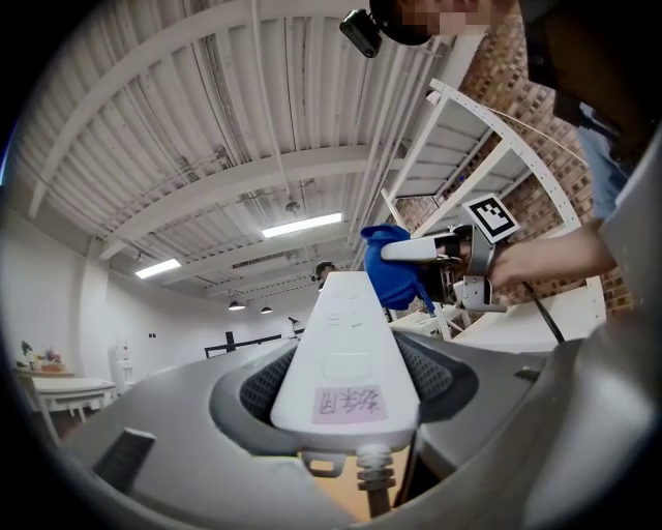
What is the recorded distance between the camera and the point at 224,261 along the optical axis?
293.1 cm

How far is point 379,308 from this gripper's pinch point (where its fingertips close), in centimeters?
3.0

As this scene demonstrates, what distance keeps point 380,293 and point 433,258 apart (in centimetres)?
8.5

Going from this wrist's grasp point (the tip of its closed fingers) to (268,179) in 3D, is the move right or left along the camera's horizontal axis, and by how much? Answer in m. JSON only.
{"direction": "left", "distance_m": 0.821}

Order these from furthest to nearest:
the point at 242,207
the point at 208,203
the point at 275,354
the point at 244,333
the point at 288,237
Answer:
the point at 244,333 → the point at 288,237 → the point at 242,207 → the point at 208,203 → the point at 275,354

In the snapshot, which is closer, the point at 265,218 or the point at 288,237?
the point at 265,218

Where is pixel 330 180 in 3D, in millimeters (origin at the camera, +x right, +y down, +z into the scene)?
(-137, -1243, 2210)

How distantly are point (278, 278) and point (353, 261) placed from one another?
218.8 cm

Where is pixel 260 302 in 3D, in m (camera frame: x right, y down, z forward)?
(-2.472, 1.258, 4.489)

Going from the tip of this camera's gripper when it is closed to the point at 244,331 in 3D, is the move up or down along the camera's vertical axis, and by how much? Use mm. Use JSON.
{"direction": "down", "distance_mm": 2059}

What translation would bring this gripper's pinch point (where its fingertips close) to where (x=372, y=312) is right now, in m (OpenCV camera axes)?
(0.018, -0.015, 0.007)

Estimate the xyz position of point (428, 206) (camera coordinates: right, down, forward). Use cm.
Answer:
(110.4, -69.4, 172.6)

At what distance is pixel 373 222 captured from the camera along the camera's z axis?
3079mm

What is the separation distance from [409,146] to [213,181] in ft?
8.766

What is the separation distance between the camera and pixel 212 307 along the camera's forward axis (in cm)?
387.7

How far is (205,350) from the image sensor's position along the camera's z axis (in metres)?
2.251

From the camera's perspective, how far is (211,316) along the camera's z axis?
371.1 centimetres

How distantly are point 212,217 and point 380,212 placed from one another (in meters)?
2.914

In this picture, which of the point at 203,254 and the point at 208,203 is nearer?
the point at 208,203

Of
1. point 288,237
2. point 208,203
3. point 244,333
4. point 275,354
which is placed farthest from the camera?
point 244,333

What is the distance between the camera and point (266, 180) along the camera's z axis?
1.586 meters

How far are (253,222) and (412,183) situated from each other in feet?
8.400

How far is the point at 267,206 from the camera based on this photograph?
2340 mm

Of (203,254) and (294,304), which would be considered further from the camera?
(294,304)

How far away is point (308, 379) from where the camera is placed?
6.4cm

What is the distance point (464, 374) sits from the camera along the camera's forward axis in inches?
1.85

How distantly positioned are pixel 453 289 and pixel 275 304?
16.373ft
